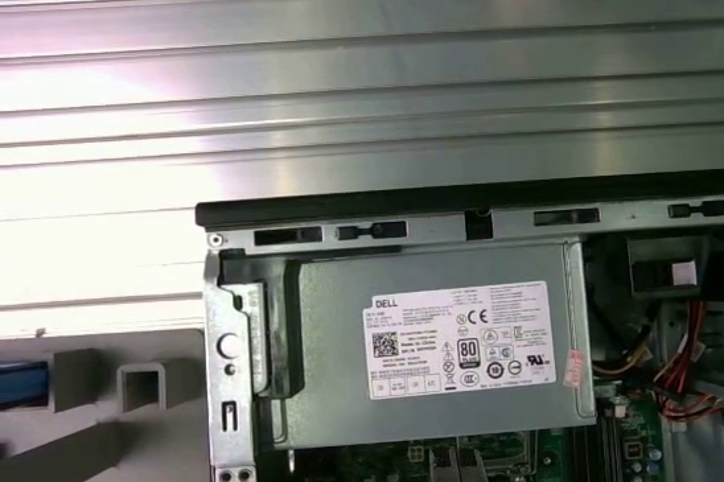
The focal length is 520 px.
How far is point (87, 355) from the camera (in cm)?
35.4
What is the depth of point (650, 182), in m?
0.211
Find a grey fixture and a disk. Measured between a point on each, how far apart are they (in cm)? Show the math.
Grey fixture: at (139, 384), depth ≈ 33.7 cm
Disk: at (20, 384), depth ≈ 30.2 cm
Difference across the image ≈ 5.2 cm
Depth difference = 33.7 - 30.2 = 3.5 cm
Total distance = √(difference across the image² + depth difference²) = √(5.2² + 3.5²) = 6.3 cm
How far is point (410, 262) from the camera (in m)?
0.216
